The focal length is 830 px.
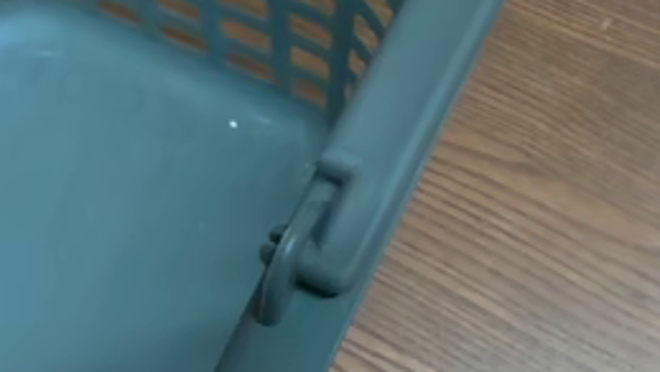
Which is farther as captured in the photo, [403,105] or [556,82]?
[556,82]

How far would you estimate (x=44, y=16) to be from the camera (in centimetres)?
44.4

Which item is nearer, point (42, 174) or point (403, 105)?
point (403, 105)

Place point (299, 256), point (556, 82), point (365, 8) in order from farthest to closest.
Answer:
point (556, 82) > point (365, 8) > point (299, 256)

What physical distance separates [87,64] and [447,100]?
13.04 inches

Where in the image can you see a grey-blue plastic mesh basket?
(414, 67)

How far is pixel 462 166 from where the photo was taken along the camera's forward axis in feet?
1.456

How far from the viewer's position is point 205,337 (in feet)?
1.271

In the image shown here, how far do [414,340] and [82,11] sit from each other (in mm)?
235

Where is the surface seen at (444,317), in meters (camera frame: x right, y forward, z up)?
(0.058, 0.412, -0.067)

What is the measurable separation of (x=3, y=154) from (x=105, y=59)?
0.070 metres

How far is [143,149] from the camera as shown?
0.424 metres

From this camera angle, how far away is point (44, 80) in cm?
43.8

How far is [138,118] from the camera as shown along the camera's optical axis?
1.409 feet

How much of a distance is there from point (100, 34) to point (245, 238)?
132mm

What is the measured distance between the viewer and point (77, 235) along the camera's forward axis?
16.05 inches

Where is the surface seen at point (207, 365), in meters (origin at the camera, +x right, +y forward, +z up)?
(-0.057, 0.382, -0.084)

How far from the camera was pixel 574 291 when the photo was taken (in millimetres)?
415
